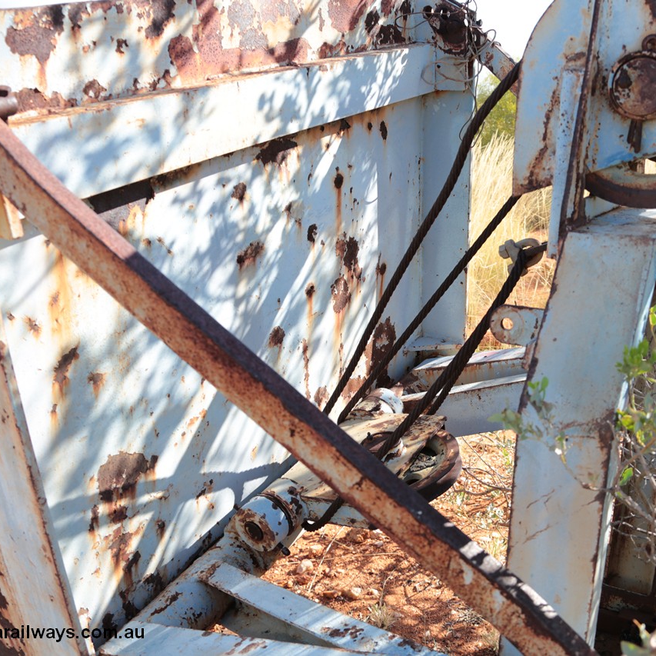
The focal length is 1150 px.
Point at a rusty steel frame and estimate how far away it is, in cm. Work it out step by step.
Position in the image: (598, 385)
Opposite edges: (511, 653), (641, 212)
Span in pixels = √((641 - 511)² + (653 - 212)²) = 460 px
Real span ≈ 94.7 cm
Depth = focal length × real span / span in pixels = 1150 × 94.7 / 460 = 236.8 cm
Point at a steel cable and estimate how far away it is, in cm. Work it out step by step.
Position in the image: (424, 230)
Opposite edges: (327, 413), (518, 64)
Span in pixels = √((518 - 327)² + (413 - 64)²) = 398 px
Real span ≈ 111.6 cm
Depth = focal length × real span / span in pixels = 1150 × 111.6 / 398 = 322.5 cm
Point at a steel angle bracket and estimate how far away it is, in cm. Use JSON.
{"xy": [264, 391], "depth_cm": 202.9}
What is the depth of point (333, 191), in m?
3.595
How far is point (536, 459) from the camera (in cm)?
239.3
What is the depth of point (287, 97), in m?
3.125
